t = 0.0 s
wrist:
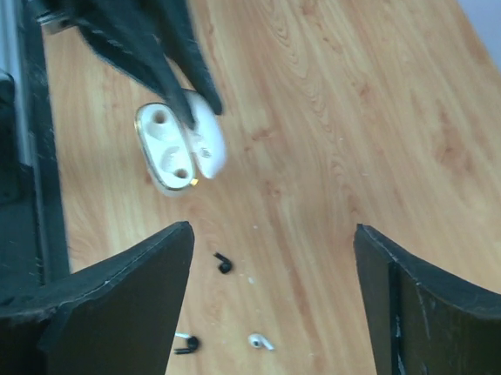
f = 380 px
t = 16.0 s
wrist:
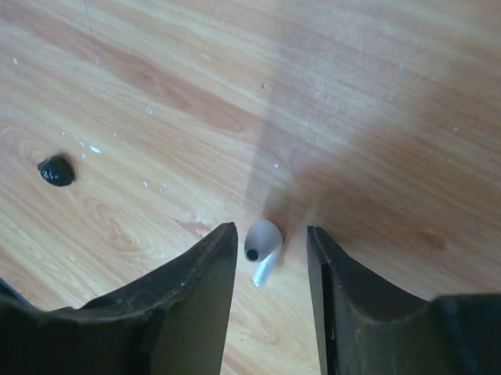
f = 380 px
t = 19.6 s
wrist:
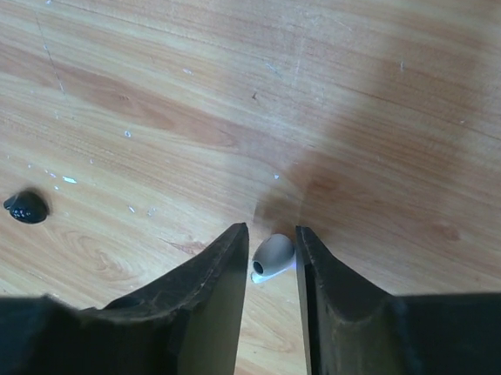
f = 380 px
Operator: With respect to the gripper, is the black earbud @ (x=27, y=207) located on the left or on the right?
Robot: Left.
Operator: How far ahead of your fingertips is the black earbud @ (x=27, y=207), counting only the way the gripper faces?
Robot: 3.6 cm.
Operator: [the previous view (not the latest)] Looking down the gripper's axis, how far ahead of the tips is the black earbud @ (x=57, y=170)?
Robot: 6.3 cm.
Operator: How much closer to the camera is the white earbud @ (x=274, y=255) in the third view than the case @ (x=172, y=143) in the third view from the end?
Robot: 5.5 cm.
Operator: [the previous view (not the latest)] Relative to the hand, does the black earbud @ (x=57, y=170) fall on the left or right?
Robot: Left.
